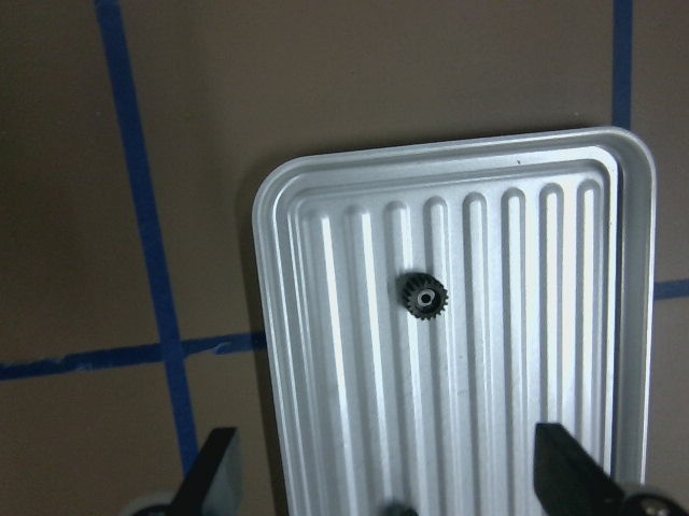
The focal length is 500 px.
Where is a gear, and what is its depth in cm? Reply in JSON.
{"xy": [422, 297], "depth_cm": 25.1}
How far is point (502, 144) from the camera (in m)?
0.243
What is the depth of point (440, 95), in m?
0.239
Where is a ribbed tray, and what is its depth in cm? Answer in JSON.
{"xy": [275, 215], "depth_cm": 24.1}
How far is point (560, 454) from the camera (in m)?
0.127
